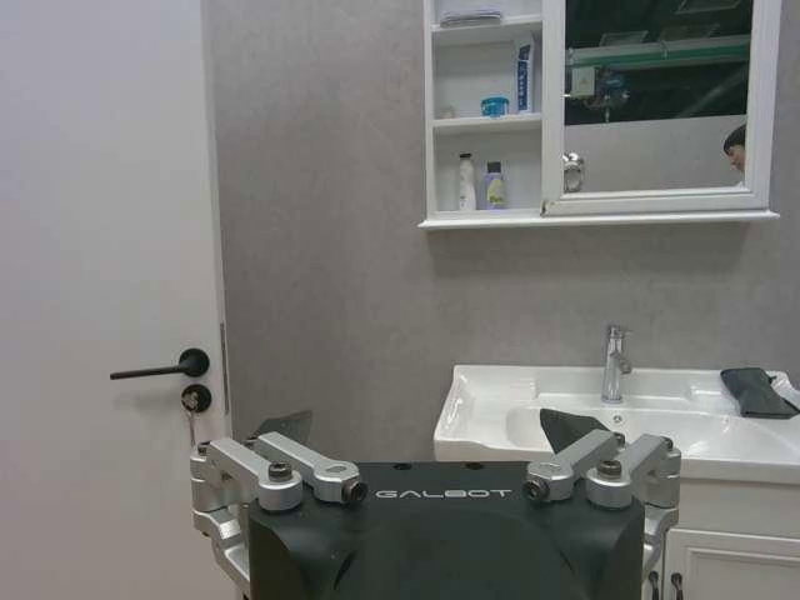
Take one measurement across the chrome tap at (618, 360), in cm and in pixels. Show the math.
True size ≈ 19.4 cm
Endpoints: (615, 403), (621, 326)
Apparent size = √((621 − 615)² + (403 − 326)²) = 77 px
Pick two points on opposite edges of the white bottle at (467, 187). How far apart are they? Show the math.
True size ≈ 14.0 cm
Endpoints: (467, 154), (467, 210)
Apparent size = 210 − 154 = 56 px
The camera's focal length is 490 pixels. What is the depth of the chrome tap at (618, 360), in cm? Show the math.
Distance = focal length × true size ÷ apparent size = 490 × 19.4 ÷ 77 = 123.5 cm
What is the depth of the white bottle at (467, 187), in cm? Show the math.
Distance = focal length × true size ÷ apparent size = 490 × 14.0 ÷ 56 = 122.5 cm
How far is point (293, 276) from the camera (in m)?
1.411
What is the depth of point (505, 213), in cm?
116.3
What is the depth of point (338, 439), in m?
1.444
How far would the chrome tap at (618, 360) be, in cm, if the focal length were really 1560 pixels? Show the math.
Distance = focal length × true size ÷ apparent size = 1560 × 19.4 ÷ 77 = 393.0 cm
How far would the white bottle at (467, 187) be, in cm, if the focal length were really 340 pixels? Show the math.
Distance = focal length × true size ÷ apparent size = 340 × 14.0 ÷ 56 = 85.0 cm
